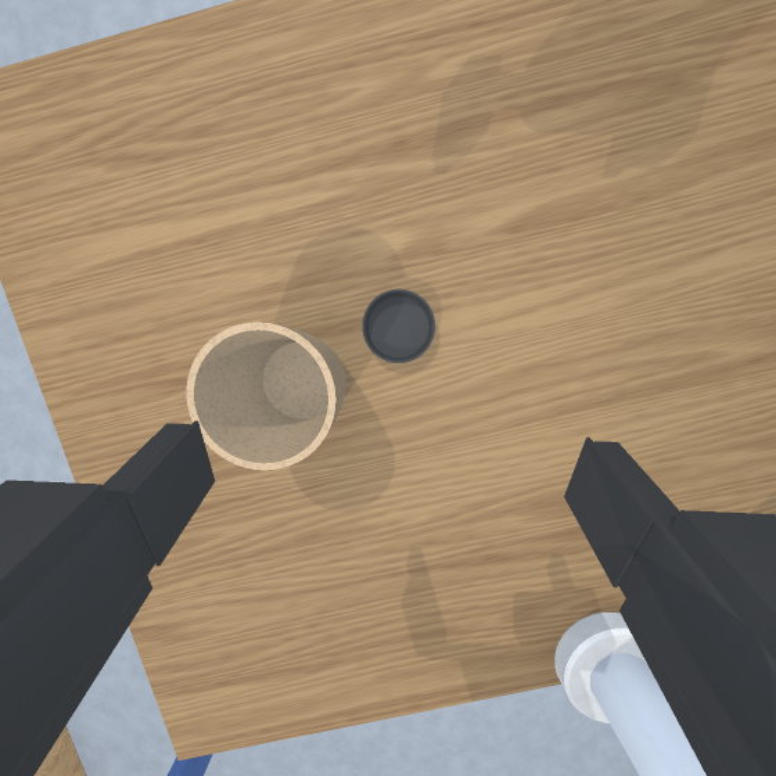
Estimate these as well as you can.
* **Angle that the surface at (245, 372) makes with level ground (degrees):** 85
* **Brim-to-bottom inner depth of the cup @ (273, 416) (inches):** 3
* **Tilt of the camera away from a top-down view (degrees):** 7
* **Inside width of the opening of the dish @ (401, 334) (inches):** 2
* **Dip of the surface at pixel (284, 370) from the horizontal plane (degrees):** 0
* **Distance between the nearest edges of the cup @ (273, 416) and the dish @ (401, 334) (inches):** 1
